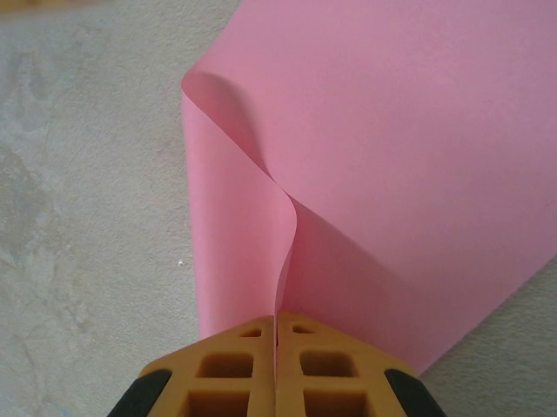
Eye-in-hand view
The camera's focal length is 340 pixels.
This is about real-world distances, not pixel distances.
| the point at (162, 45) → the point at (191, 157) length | 4.0 centimeters |
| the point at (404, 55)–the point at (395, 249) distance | 4.6 centimeters |
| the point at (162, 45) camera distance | 11.1 centimeters |
